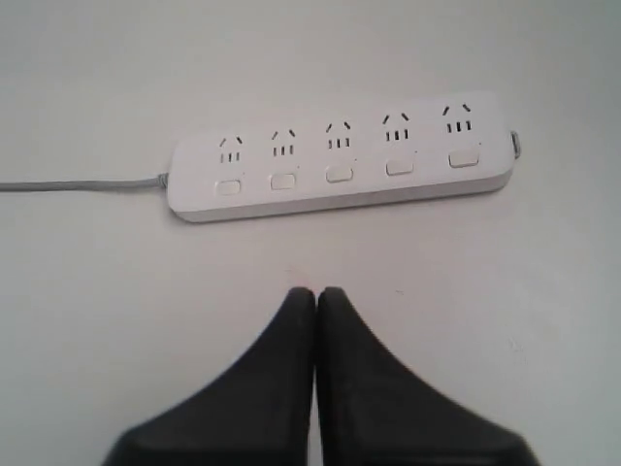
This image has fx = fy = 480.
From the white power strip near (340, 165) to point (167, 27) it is 249 millimetres.
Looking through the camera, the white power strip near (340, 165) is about 324 millimetres away.
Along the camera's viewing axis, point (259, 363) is 80 millimetres out.
